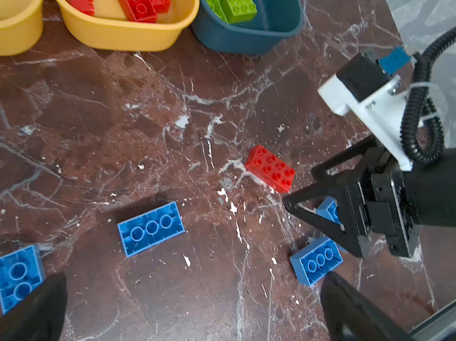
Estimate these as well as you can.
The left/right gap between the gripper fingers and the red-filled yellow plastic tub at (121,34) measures 7.5 cm to the left.
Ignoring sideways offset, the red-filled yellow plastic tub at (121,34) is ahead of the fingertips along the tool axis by 24.3 cm.
